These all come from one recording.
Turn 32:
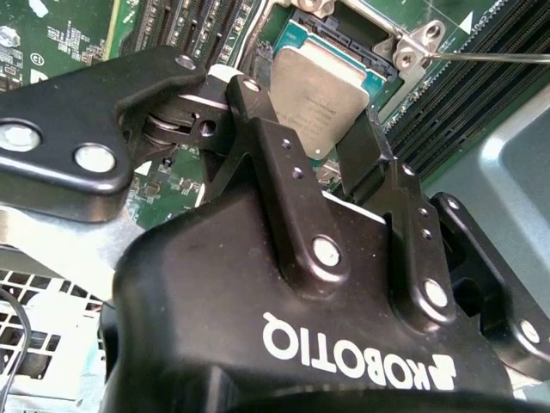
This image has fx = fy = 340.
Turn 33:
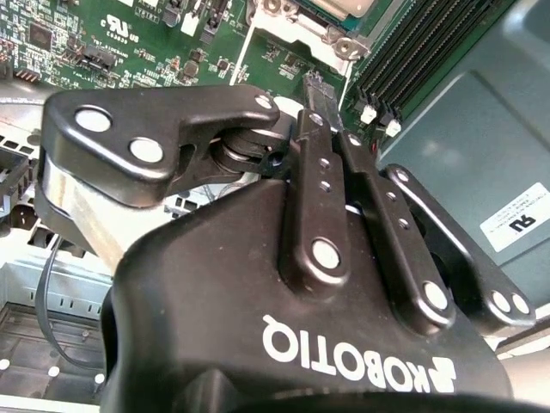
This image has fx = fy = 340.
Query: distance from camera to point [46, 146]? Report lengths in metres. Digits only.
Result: 0.068
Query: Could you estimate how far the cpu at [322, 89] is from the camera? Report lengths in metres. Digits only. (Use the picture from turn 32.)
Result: 0.129
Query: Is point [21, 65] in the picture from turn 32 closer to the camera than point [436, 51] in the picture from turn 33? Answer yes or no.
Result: Yes
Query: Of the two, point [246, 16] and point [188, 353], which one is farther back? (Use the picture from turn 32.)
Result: point [246, 16]
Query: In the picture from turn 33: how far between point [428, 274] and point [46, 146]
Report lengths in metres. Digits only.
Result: 0.082
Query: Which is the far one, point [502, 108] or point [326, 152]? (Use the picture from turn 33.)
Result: point [502, 108]
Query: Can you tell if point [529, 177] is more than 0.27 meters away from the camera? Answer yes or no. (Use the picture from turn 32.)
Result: No
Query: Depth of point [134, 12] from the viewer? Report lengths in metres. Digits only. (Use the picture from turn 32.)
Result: 0.118
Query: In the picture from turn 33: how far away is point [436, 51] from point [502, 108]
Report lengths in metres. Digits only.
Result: 0.054
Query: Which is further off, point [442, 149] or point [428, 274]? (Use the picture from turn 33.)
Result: point [442, 149]
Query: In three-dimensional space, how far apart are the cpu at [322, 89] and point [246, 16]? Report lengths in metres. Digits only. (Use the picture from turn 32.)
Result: 0.040
